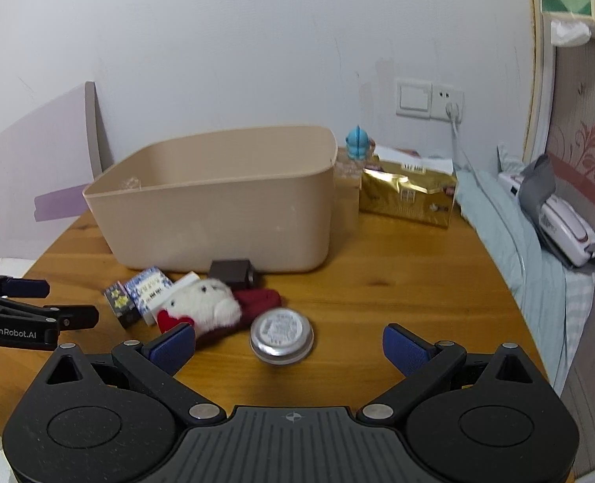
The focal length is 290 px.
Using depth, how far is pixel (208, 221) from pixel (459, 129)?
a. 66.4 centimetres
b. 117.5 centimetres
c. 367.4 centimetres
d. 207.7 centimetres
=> a.
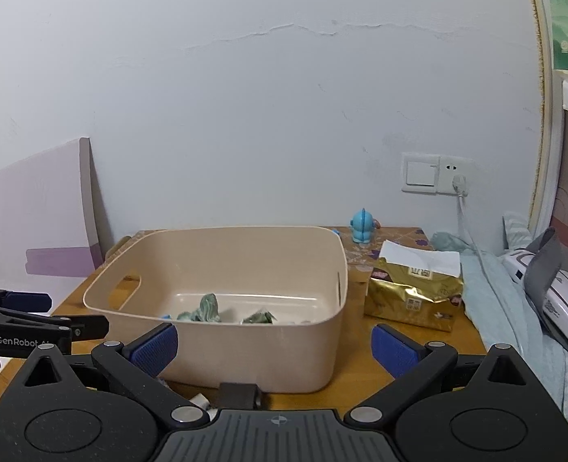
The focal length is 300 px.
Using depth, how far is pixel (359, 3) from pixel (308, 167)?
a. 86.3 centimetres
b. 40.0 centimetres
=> b.
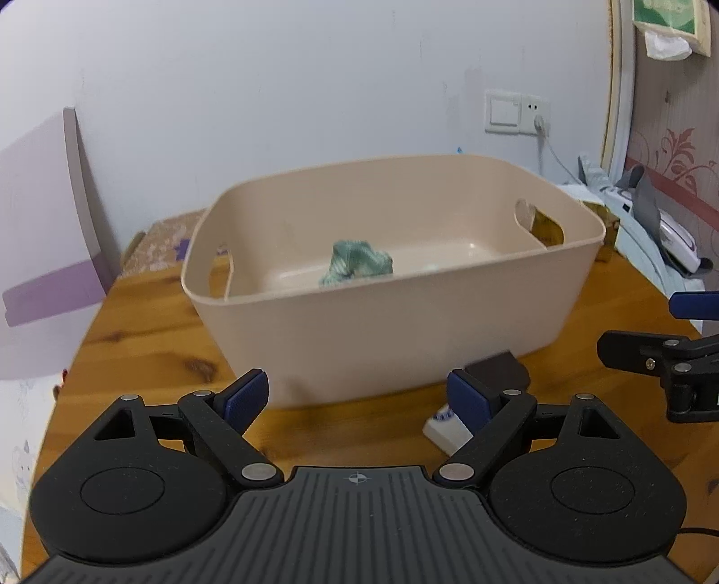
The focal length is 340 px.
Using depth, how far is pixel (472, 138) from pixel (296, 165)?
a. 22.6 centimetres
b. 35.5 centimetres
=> b.
